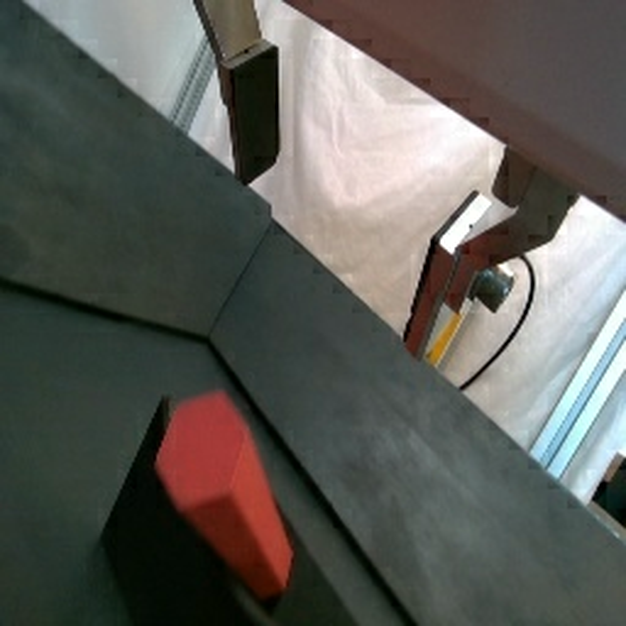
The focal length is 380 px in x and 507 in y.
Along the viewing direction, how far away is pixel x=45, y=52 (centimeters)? About 36.9 centimeters
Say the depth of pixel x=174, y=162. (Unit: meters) About 0.490 meters
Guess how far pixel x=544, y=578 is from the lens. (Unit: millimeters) About 351 millimeters
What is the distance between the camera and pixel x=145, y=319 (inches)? About 17.0 inches
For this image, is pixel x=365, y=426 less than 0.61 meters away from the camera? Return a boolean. True
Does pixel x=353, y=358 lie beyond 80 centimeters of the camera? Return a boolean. False
